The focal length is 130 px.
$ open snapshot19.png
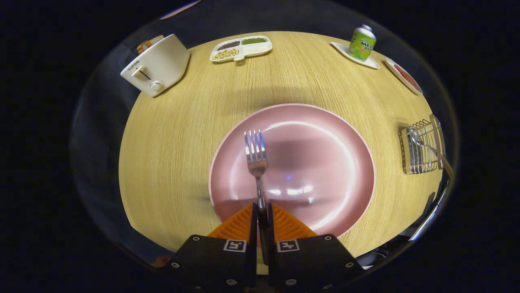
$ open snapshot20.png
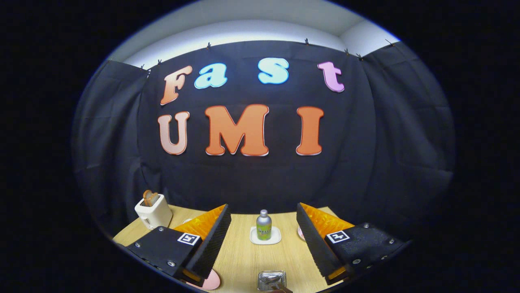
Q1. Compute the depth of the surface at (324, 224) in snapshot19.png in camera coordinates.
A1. 14.0 centimeters.

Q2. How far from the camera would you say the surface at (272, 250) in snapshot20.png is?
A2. 38.7 centimeters.

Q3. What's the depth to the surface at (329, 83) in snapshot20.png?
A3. 65.3 centimeters.

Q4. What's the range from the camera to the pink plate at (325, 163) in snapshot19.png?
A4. 16.1 centimeters.

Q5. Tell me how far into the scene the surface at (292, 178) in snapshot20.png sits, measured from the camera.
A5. 74.8 centimeters.

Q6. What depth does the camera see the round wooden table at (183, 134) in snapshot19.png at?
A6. 20.3 centimeters.

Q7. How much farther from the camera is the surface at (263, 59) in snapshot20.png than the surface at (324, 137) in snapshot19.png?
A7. 47.3 centimeters.

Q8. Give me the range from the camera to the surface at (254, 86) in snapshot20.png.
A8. 65.9 centimeters.

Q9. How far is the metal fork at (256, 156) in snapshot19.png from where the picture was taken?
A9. 16.6 centimeters.

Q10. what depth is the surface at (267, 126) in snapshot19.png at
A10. 17.2 centimeters.

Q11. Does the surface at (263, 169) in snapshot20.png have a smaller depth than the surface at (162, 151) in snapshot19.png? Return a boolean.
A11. False

